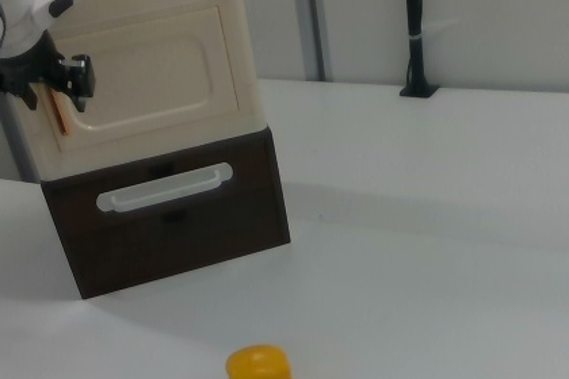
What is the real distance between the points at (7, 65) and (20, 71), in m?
0.016
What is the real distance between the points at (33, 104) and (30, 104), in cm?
0.9
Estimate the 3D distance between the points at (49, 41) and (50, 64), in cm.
2.8
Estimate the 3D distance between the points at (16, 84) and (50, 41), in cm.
9.0
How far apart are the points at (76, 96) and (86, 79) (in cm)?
5.0
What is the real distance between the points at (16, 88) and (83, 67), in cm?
10.0
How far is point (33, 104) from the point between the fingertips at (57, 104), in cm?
3.1
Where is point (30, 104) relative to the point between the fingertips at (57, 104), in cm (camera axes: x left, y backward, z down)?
3.1, 1.7, 0.3
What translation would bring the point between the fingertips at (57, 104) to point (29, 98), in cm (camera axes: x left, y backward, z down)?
3.1, 2.2, -0.5
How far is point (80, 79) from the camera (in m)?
1.031
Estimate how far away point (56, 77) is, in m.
1.033
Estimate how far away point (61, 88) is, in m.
1.046
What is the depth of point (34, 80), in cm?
104.1
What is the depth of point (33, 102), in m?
1.111
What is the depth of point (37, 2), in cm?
91.6
